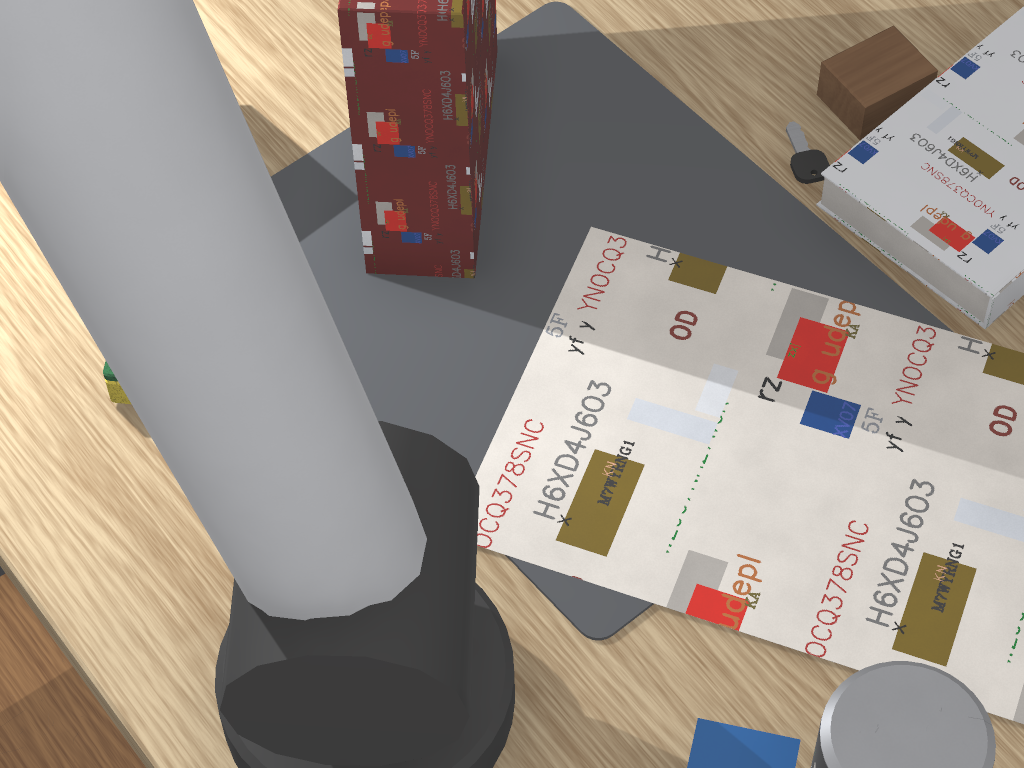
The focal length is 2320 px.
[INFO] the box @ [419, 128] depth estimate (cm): 115.2
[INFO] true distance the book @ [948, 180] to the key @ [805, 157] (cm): 8.5
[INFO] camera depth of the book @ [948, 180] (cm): 125.4
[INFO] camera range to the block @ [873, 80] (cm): 129.2
